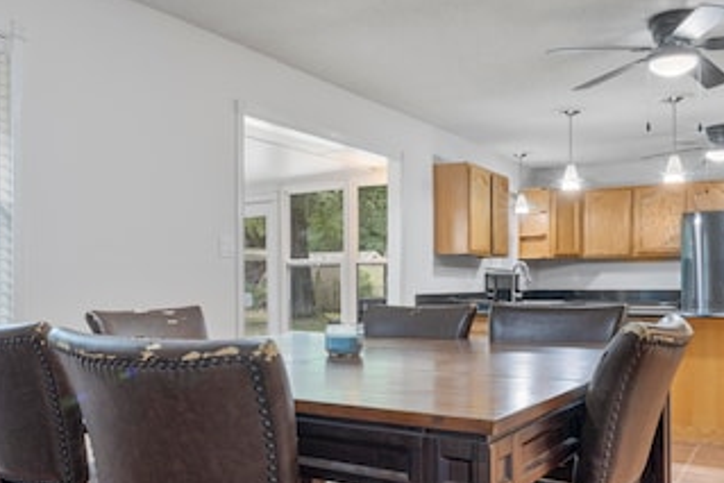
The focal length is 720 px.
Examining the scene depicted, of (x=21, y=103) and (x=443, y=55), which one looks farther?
(x=443, y=55)

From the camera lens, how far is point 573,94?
4945 mm

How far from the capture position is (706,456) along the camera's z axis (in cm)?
423

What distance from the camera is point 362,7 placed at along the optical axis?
3.44 m

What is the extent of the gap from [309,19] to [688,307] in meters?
4.89

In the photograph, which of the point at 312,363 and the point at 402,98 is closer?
the point at 312,363

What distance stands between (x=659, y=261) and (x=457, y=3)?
5042 mm

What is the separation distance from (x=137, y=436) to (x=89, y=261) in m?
2.16

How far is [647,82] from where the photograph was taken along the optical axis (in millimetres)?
4681

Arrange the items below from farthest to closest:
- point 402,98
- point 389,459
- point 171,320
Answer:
point 402,98, point 171,320, point 389,459

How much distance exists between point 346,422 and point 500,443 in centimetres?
26

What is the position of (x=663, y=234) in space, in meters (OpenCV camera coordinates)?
(2.93, -0.05, 7.15)

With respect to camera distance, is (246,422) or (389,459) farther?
(389,459)

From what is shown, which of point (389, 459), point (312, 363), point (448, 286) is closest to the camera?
point (389, 459)

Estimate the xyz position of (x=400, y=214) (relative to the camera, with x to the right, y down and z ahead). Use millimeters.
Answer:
(283, -194, 5461)

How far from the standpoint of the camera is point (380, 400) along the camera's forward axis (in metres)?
1.21

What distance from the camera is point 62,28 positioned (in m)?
2.98

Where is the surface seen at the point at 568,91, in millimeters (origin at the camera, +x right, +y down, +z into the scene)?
(1352, -974, 4884)

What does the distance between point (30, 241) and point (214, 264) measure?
1.05 meters

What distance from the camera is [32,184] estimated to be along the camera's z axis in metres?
2.80

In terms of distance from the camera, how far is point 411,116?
558 centimetres

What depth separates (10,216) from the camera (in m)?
2.72

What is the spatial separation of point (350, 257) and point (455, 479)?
5401 mm
